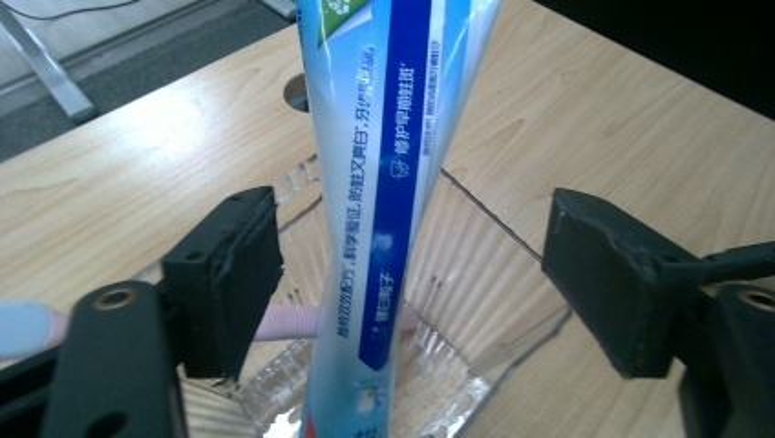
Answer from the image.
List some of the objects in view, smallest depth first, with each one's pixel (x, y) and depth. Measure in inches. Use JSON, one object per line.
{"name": "blue toothpaste tube", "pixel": [390, 81], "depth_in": 4.0}
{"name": "clear plastic container", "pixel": [481, 303], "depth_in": 6.5}

